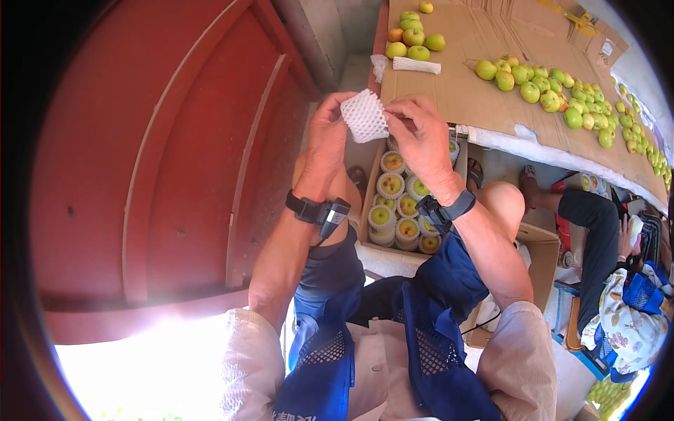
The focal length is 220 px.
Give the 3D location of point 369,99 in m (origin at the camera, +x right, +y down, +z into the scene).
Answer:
(0.017, -0.162, 0.264)

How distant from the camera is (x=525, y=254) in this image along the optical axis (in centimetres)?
63.4

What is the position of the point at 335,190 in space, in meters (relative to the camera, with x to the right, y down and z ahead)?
(-0.039, -0.048, 0.381)

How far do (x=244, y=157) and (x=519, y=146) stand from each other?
0.725 m

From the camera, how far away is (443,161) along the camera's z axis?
0.273 m

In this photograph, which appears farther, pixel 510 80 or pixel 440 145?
pixel 510 80

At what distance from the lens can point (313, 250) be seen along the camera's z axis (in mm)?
388

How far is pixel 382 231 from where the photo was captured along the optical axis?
0.655 meters

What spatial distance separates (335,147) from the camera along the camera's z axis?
11.85 inches

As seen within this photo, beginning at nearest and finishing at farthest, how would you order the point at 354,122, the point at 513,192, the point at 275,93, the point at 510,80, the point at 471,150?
1. the point at 354,122
2. the point at 513,192
3. the point at 510,80
4. the point at 275,93
5. the point at 471,150

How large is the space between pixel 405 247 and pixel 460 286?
14.01 inches

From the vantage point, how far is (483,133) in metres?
0.410

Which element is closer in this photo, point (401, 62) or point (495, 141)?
point (495, 141)

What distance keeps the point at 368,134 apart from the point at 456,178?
5.67 inches

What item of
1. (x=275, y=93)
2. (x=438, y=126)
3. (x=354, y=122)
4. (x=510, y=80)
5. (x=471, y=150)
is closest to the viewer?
(x=438, y=126)

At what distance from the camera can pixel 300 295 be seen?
0.436m

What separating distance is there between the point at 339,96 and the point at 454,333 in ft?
1.384

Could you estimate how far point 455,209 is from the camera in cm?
28.7

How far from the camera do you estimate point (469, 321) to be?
1.743 feet

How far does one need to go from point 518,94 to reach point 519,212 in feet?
1.293

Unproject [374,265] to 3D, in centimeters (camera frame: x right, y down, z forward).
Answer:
(6.5, 18.5, 82.1)

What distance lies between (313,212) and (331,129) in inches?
5.02
